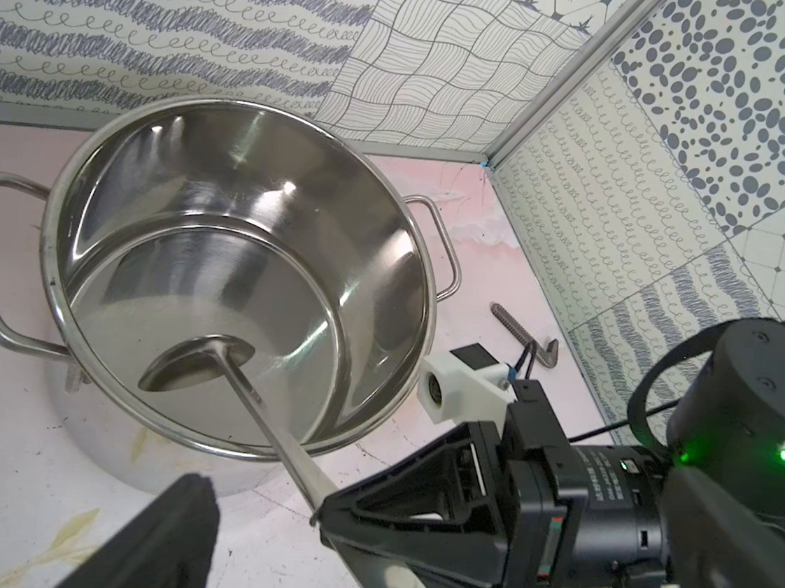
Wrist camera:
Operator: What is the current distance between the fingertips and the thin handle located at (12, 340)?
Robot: 23.6 cm
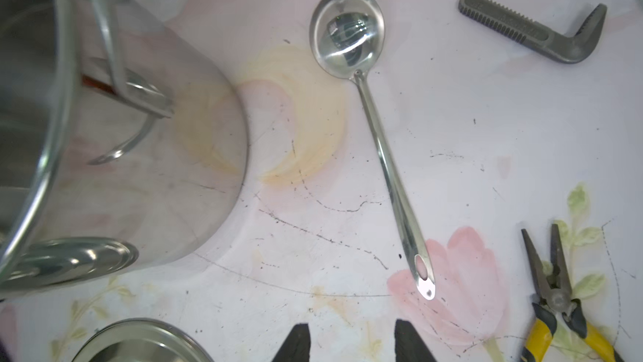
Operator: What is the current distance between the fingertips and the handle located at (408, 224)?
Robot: 16.7 cm
